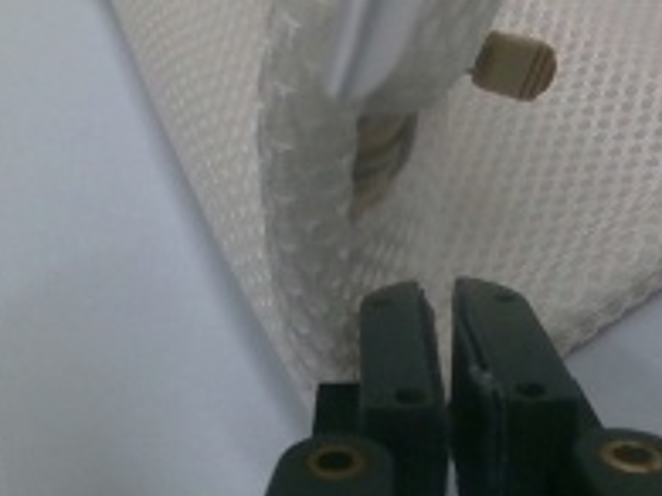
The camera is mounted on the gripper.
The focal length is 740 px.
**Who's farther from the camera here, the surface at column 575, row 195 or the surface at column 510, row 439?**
surface at column 575, row 195

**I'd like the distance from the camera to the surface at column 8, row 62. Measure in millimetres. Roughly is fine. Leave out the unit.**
258

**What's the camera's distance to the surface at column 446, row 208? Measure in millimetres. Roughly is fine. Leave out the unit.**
154

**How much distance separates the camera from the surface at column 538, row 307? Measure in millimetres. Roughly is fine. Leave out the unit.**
132

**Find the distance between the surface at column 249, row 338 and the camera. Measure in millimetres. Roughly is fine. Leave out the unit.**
158

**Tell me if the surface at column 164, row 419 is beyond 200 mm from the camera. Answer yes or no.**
no

